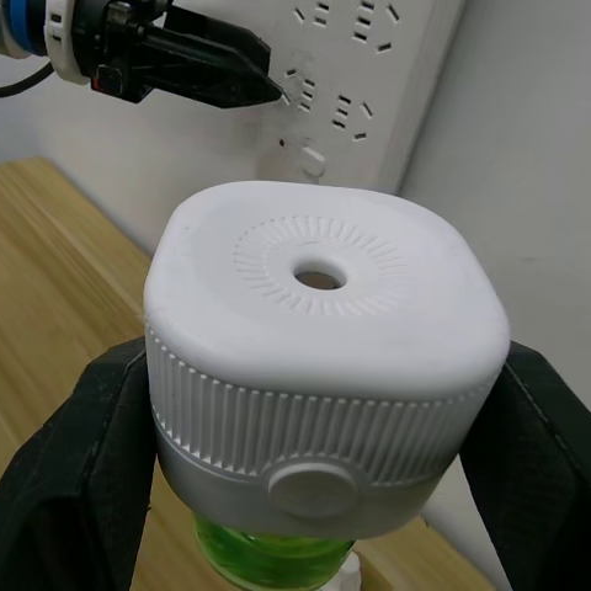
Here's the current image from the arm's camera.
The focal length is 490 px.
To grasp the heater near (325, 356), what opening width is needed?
50 mm.
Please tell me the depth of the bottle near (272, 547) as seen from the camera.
87 mm.
